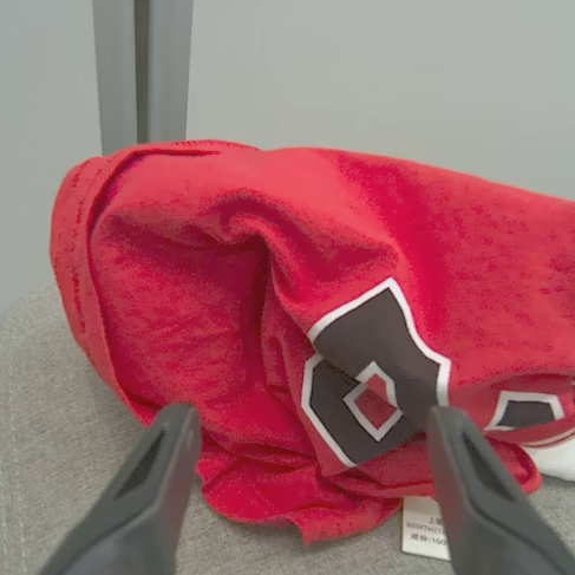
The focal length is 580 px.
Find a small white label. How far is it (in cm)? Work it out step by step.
Position in the image: (422, 527)
Edge pixels: (425, 497), (425, 557)
Apparent size = 557 - 497 = 60 px
Actual size ≈ 2.1 cm
Depth = focal length · actual size / apparent size = 580 · 2.1 / 60 = 20.3 cm
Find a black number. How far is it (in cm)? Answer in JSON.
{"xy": [378, 366], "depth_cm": 15.0}
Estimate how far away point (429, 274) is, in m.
0.159
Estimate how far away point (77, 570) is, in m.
0.075
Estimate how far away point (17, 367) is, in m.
0.266
